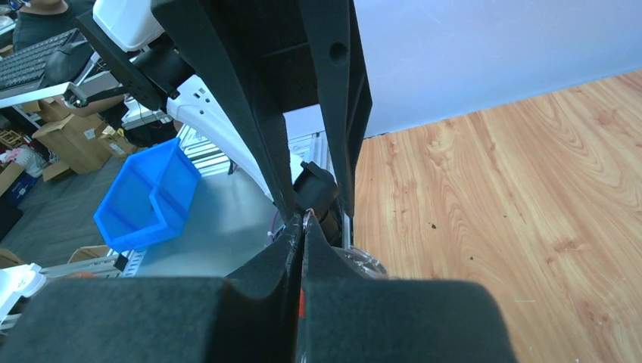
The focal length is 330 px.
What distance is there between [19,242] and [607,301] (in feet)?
12.426

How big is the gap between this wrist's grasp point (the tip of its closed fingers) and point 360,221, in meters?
0.425

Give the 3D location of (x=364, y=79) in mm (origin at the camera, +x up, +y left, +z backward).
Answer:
(58, -27, -188)

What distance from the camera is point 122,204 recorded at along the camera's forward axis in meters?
0.739

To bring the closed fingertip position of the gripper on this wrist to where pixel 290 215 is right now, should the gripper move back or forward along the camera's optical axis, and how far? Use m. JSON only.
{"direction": "forward", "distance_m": 0.025}

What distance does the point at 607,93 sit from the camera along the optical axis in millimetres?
560

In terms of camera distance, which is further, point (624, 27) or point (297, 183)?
point (624, 27)

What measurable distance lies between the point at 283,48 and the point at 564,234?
452 millimetres

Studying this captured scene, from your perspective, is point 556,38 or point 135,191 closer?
point 556,38

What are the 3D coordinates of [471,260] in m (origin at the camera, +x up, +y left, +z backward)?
(-0.112, -0.211, -0.447)

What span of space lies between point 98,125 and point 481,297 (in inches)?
151.45

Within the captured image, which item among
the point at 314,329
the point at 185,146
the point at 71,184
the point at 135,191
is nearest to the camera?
the point at 314,329

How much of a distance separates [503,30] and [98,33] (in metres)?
0.645

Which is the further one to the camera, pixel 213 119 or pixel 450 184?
pixel 450 184

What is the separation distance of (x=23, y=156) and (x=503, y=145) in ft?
14.391

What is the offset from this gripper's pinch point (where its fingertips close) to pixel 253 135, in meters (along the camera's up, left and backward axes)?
(0.041, 0.026, -0.010)

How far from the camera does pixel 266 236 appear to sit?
0.615 meters

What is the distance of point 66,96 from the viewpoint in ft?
1.648

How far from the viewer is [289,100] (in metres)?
0.198

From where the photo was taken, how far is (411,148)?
0.642m

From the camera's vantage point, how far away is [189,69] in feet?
1.398

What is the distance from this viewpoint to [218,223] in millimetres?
692

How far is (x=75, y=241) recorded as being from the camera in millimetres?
2459

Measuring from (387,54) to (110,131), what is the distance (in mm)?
3248

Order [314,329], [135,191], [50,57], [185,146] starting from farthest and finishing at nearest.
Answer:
[185,146] > [135,191] > [50,57] > [314,329]

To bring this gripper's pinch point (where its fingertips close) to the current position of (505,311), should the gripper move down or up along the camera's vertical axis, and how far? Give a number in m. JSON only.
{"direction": "down", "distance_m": 0.139}

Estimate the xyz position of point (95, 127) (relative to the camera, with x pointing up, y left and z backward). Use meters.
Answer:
(0.507, 2.166, -3.133)
